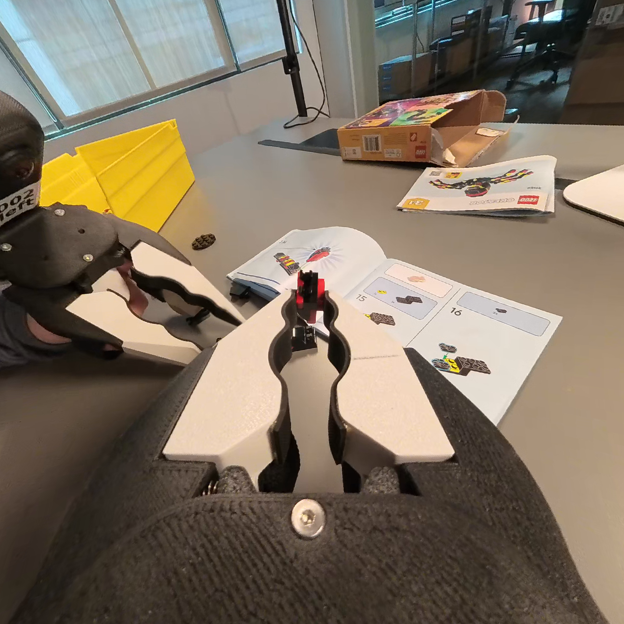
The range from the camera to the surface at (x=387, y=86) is 322.5 cm.
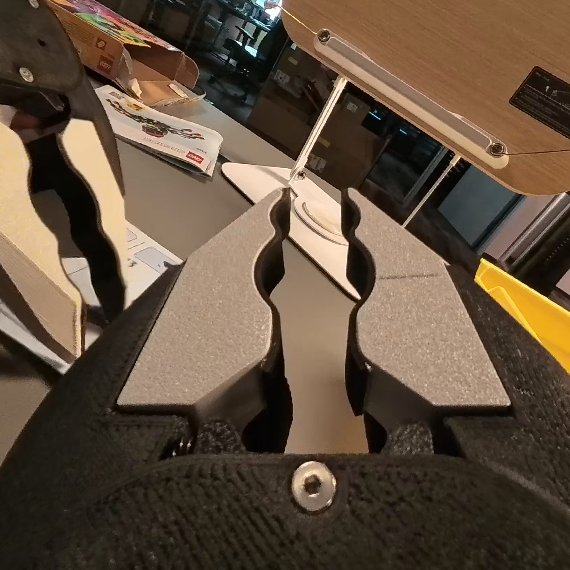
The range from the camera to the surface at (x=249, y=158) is 46.3 cm.
